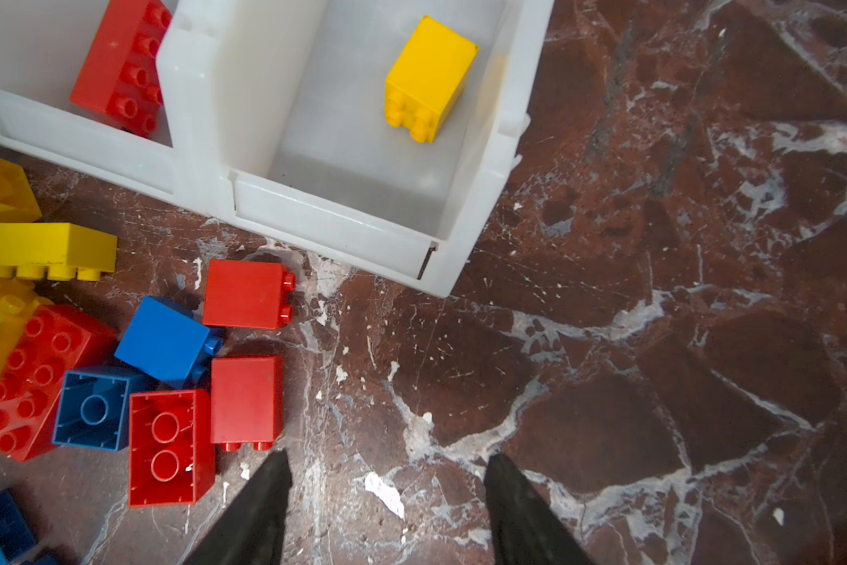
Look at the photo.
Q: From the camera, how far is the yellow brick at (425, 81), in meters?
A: 0.174 meters
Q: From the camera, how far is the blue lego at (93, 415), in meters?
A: 0.175 meters
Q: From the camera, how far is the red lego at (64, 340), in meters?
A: 0.179 meters
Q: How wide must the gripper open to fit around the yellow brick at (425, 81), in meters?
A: 0.034 meters
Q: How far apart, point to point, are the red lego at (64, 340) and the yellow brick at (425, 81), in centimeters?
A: 21.5 centimeters
